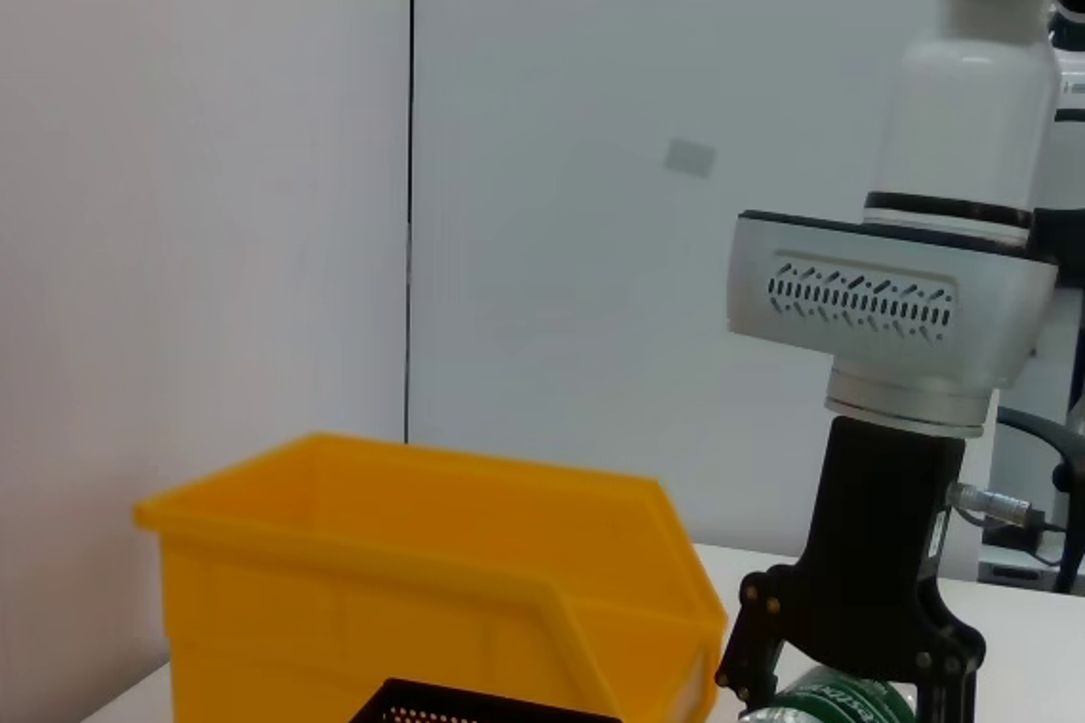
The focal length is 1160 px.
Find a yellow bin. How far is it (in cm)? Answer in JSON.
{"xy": [332, 565], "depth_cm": 43.7}
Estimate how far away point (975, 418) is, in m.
0.400
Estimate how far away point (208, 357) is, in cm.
63.3
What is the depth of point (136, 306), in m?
0.572
